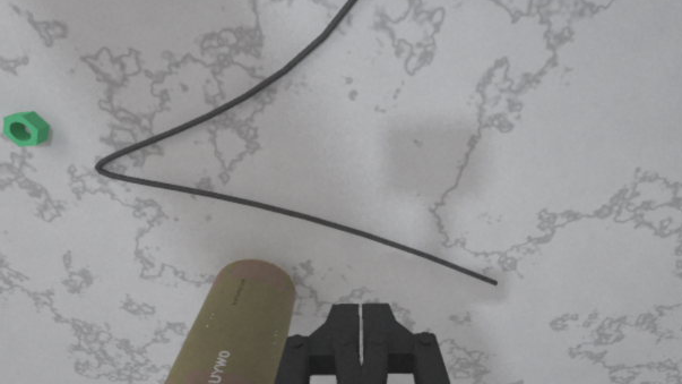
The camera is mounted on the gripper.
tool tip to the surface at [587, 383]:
26.5 centimetres
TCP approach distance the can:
3.5 centimetres
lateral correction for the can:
left
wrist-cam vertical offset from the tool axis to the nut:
4.3 centimetres up
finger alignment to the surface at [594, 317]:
16.7 centimetres right, 9.8 centimetres down
